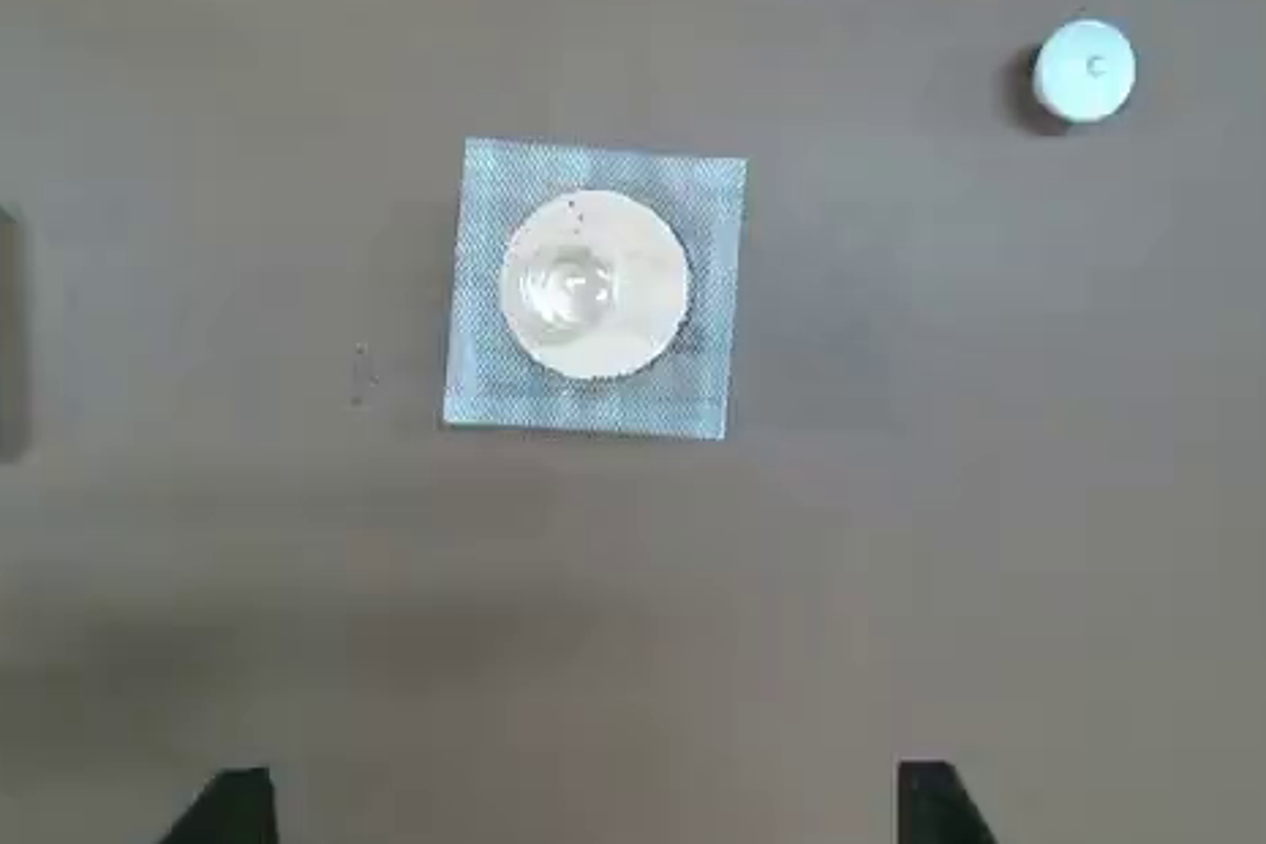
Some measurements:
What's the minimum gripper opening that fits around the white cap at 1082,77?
About 2.1 in.

